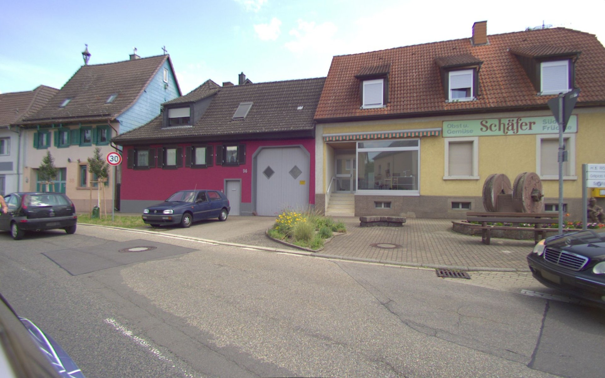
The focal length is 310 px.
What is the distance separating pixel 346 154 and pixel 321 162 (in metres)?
4.24

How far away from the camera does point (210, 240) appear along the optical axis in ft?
30.4

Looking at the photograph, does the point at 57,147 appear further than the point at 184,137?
Yes

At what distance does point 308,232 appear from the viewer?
844 cm

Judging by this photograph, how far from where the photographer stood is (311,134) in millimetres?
15559

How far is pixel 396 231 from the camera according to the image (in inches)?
404

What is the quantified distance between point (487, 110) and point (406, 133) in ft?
11.0

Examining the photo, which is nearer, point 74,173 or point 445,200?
point 445,200

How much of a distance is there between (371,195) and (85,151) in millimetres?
19116

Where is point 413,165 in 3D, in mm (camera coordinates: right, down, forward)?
(6770, -1256, 18370)

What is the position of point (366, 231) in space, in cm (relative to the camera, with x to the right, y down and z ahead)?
(230, 142, 1043)

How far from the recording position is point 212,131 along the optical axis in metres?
17.6

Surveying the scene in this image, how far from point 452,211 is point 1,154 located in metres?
31.6

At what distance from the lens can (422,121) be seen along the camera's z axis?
1441 centimetres

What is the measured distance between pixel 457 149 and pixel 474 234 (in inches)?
230

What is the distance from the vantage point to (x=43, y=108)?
85.8 feet

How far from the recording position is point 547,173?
13.0 metres

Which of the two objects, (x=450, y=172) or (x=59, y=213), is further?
(x=450, y=172)

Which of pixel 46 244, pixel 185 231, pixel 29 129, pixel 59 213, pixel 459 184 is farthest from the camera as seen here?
pixel 29 129

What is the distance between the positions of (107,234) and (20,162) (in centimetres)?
1870

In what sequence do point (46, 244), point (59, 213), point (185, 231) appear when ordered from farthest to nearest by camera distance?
1. point (185, 231)
2. point (59, 213)
3. point (46, 244)

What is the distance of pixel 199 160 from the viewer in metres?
18.4

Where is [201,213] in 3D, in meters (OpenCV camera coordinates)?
(-3.86, 0.98, 12.66)
